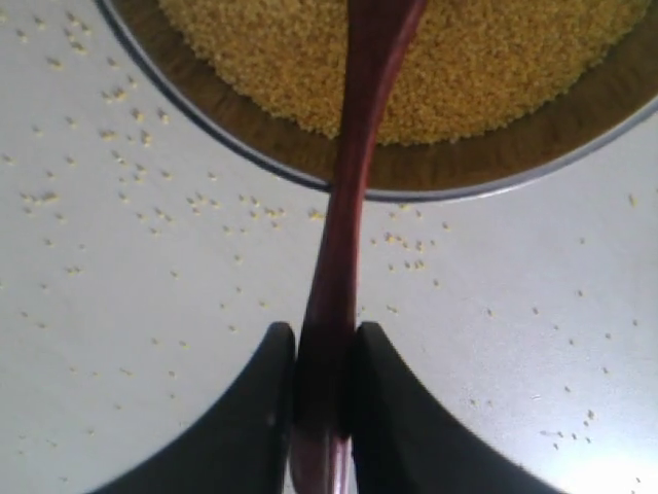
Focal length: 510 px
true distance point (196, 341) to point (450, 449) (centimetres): 15.5
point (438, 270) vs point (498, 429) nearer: point (438, 270)
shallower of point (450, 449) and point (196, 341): point (450, 449)
